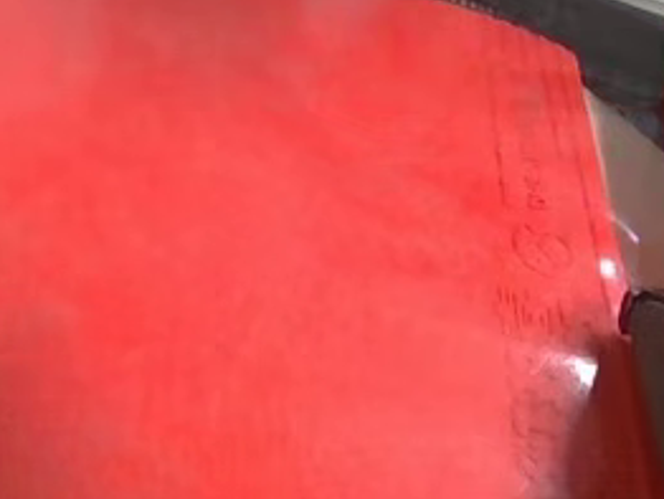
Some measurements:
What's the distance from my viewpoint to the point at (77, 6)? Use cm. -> 13.4 centimeters
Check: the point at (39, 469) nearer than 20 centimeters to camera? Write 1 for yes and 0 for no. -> 1
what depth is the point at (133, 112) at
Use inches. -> 4.9 inches
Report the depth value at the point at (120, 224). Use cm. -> 11.4 centimeters
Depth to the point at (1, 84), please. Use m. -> 0.125 meters
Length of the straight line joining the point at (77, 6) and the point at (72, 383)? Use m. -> 0.058 meters
